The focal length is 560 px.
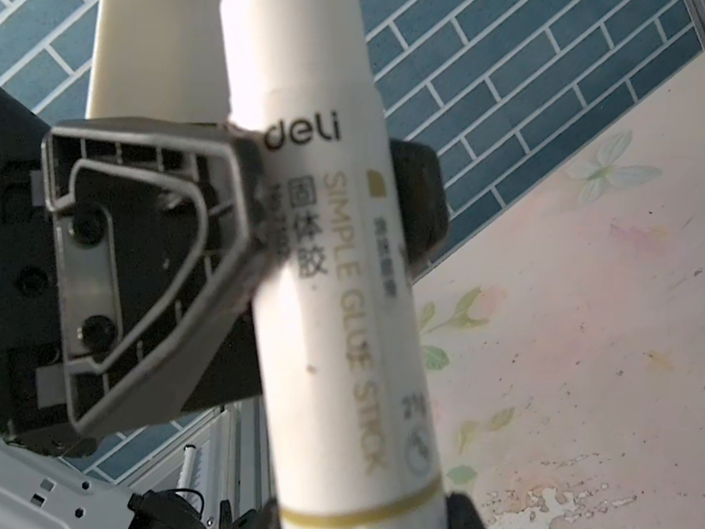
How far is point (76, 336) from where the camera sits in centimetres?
12.7

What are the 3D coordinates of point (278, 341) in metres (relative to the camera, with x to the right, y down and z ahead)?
(-0.011, 0.010, 0.084)

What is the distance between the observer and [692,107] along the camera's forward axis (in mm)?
602

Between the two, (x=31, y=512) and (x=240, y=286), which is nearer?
(x=240, y=286)

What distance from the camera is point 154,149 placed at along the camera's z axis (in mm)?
105

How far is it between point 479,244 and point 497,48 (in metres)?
0.226

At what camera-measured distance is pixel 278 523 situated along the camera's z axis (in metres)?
0.089

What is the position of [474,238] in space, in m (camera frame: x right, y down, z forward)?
(0.153, -0.032, 0.694)

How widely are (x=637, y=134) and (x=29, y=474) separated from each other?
658 millimetres

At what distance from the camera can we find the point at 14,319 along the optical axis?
137 millimetres

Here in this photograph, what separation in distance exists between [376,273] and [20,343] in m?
0.100

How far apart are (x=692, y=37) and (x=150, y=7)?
78.1cm

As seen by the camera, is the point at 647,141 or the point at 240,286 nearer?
the point at 240,286

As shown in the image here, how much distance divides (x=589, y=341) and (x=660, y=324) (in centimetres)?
5.8

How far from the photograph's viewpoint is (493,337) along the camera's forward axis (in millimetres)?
566

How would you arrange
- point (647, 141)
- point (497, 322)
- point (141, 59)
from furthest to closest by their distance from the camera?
point (647, 141)
point (497, 322)
point (141, 59)

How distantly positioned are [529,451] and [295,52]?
439 millimetres

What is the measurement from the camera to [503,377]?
52.5 cm

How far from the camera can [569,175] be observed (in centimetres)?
65.8

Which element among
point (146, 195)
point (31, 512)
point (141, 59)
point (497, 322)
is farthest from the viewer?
point (497, 322)

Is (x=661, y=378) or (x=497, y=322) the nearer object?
(x=661, y=378)

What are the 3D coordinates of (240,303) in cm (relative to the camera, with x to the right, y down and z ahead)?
(-1.7, 0.5, 8.9)

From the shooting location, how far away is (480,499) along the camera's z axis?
0.462 metres
